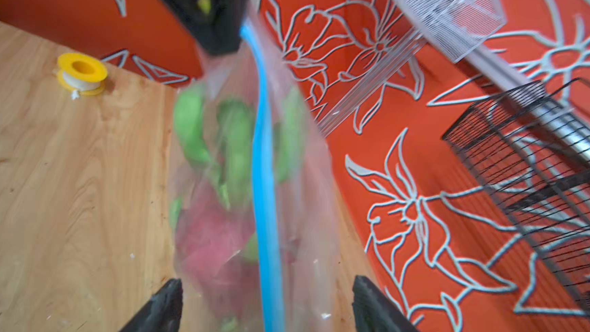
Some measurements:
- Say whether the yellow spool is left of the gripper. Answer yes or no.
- yes
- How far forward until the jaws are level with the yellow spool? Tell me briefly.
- Approx. 0.306 m.
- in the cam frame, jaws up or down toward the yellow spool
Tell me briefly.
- Needs to go up.
